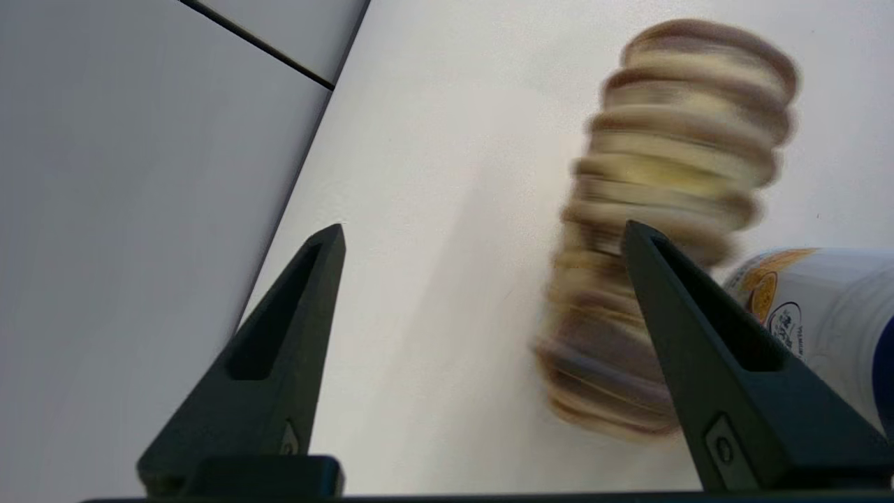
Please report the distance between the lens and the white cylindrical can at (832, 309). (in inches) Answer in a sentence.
The white cylindrical can at (832, 309) sits about 4.2 inches away.
